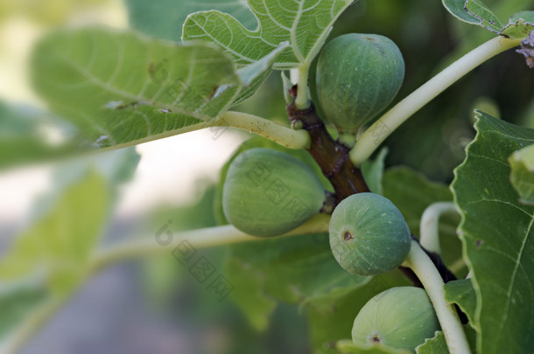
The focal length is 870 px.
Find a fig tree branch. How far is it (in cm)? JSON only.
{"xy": [328, 152], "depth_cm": 35.4}
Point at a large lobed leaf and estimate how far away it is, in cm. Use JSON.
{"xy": [139, 84], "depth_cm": 30.5}
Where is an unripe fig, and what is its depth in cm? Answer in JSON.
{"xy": [270, 192], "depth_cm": 35.4}
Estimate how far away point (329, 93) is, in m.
0.35
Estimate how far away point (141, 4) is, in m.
0.44
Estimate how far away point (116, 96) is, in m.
0.30
